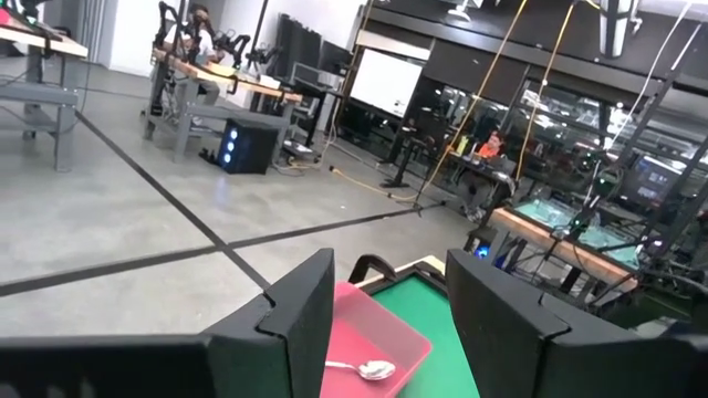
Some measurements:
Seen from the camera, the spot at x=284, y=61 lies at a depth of 3.57m.
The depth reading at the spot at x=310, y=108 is 4.73m.
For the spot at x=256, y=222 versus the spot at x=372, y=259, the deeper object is the spot at x=256, y=222.
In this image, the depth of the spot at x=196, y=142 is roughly 3.46m.
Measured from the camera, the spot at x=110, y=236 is 1.83m away.
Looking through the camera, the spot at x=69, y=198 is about 2.00m away.
